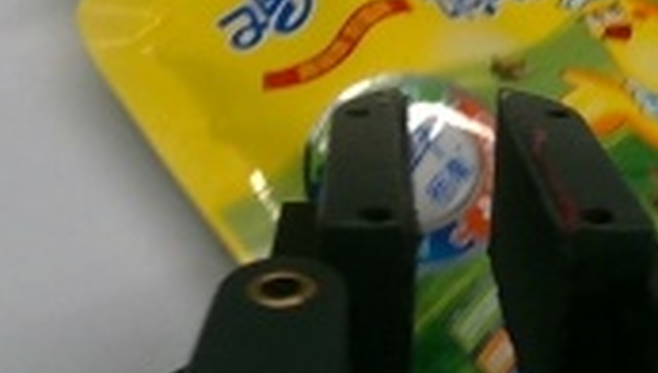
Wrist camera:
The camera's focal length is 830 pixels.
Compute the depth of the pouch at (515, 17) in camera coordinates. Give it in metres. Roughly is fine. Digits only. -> 0.19
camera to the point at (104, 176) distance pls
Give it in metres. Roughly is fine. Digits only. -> 0.18
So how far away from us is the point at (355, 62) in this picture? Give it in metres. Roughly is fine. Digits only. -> 0.18
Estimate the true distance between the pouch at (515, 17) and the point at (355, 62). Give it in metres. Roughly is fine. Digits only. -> 0.05
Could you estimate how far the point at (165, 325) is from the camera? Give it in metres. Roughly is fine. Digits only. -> 0.17
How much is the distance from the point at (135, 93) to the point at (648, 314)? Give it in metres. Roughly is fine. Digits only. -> 0.13
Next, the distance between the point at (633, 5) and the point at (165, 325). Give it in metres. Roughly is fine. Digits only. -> 0.13
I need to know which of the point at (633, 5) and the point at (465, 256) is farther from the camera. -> point at (633, 5)
